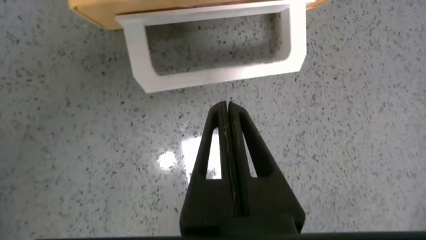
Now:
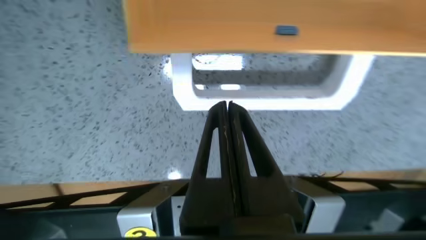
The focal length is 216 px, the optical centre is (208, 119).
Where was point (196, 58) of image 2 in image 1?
hidden
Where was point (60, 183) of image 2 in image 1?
out of view
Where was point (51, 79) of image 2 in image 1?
out of view
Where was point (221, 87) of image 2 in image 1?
hidden
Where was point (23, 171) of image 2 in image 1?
out of view
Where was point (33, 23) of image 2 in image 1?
[66, 222]
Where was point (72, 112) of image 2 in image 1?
out of view
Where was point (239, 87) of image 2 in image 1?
hidden
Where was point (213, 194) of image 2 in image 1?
on the gripper
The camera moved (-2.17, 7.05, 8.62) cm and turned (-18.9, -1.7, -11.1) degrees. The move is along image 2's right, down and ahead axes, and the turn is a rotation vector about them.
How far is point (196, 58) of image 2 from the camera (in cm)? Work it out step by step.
Same point in image 1: hidden, so can't triangulate
Estimated depth ≈ 18.2 cm
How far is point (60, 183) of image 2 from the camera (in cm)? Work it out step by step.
Same point in image 1: out of view, so can't triangulate
Estimated depth ≈ 24.8 cm
